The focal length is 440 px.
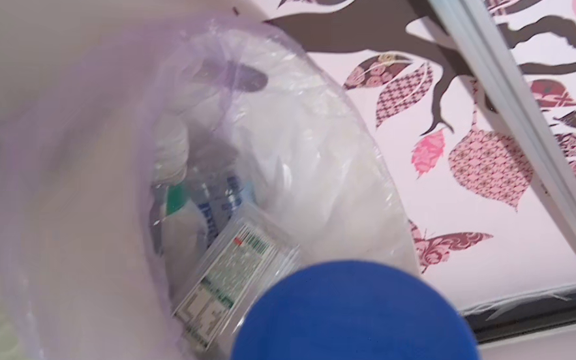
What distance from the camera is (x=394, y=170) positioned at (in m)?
0.515

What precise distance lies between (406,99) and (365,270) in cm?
37.2

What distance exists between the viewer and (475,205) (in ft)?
1.811

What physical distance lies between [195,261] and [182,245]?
1.3 cm

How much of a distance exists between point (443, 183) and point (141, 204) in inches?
16.83

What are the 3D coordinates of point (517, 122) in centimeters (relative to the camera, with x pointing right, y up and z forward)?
(20.8, 4.8, 37.3)

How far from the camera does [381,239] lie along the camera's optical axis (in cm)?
38.4

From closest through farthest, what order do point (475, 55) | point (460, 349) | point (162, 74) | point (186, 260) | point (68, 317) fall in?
point (460, 349) → point (68, 317) → point (162, 74) → point (186, 260) → point (475, 55)

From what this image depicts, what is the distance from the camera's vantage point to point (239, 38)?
28.1cm

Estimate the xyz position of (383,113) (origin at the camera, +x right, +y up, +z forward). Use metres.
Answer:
(0.102, 0.065, 0.450)

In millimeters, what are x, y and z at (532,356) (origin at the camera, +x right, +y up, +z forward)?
(422, -283, 700)

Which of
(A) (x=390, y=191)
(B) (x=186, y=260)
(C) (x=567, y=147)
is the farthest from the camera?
(C) (x=567, y=147)

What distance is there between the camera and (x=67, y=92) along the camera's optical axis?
206 mm

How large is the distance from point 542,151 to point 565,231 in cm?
24.5

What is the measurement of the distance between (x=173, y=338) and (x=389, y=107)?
13.21 inches

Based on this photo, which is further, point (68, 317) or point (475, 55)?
point (475, 55)

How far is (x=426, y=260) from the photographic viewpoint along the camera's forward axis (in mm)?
674

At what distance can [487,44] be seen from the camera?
0.319 metres

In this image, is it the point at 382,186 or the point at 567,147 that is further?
the point at 567,147

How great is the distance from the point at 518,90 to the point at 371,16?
0.448ft

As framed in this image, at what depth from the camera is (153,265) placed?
0.577 ft

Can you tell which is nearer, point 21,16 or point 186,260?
point 186,260

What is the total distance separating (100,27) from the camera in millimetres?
400
